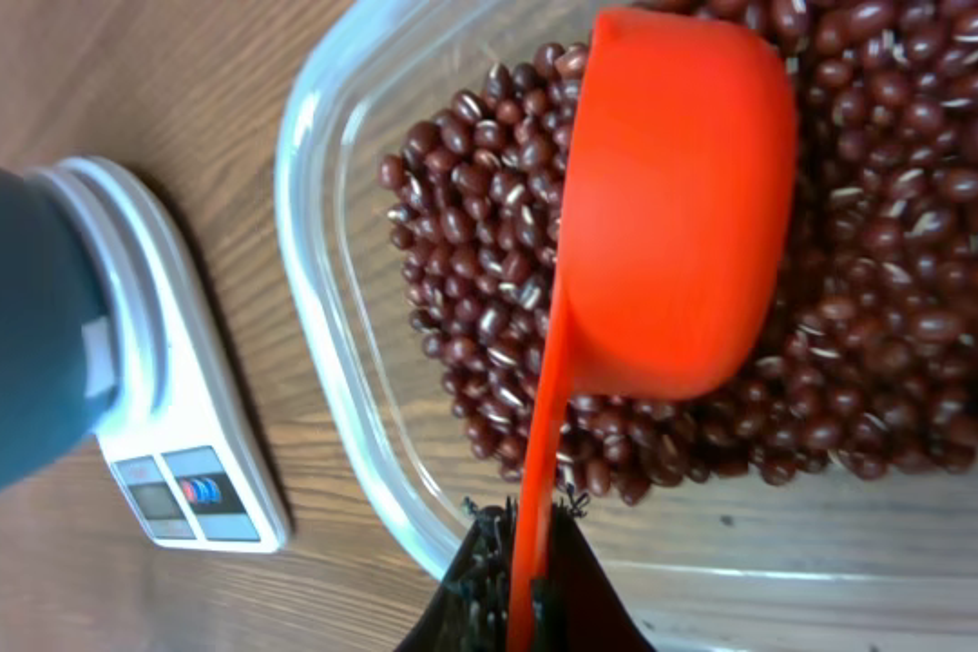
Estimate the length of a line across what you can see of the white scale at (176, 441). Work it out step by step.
Real size ≈ 21.4 cm
Edges: (73, 158), (219, 550)
Apparent size = √((219 − 73)² + (550 − 158)²) = 418 px
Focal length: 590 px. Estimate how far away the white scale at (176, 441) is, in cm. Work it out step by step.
Distance = focal length × real size / apparent size = 590 × 21.4 / 418 = 30.2 cm
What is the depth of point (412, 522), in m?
0.12
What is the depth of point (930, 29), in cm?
9.1
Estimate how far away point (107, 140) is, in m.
0.32
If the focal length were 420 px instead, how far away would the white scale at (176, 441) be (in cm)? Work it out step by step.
Distance = focal length × real size / apparent size = 420 × 21.4 / 418 = 21.5 cm
